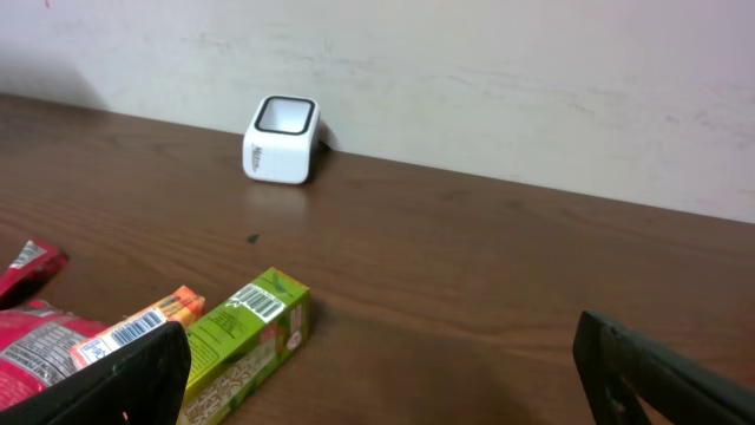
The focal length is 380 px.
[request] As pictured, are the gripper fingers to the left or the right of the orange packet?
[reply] Right
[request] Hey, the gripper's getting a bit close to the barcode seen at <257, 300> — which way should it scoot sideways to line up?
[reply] Left
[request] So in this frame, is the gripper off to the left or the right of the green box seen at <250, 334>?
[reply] Right
